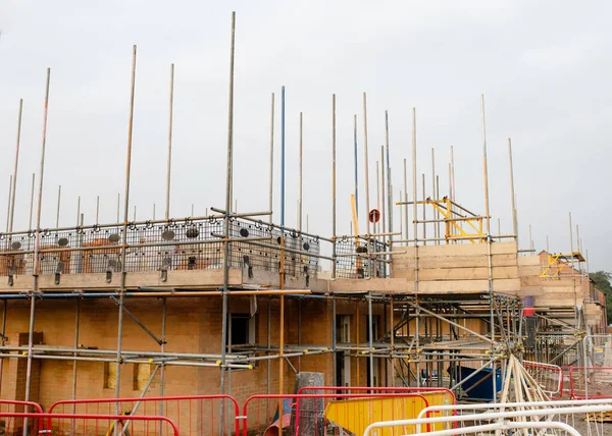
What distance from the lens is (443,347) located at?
15.0 meters

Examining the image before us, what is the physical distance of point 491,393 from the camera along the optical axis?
20453mm

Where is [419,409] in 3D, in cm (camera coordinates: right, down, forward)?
(191, 321, 1032)

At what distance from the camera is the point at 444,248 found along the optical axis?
15.3 m

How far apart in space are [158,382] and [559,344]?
2949 cm

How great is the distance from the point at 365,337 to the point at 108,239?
858 cm

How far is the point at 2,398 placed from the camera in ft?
48.3

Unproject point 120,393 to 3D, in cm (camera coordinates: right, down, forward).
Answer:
(-422, 401, 1401)

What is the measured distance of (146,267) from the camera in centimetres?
1355

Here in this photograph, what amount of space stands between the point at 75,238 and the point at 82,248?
3.57 ft

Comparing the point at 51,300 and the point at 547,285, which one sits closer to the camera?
the point at 51,300

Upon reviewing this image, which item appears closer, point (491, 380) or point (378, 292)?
point (378, 292)

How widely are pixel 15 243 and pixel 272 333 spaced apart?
7.22m

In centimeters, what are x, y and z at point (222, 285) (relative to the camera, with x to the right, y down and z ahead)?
(-162, 132, 1196)

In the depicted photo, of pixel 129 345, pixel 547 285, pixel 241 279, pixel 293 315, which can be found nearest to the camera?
pixel 241 279

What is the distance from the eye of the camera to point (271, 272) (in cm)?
1311

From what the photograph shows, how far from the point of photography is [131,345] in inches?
557

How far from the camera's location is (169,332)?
44.5 feet

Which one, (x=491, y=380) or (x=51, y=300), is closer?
(x=51, y=300)

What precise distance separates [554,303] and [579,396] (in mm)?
3881

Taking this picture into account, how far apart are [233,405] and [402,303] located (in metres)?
5.43

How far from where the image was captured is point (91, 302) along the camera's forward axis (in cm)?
1495

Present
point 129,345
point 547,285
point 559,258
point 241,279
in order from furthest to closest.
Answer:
point 559,258 → point 547,285 → point 129,345 → point 241,279
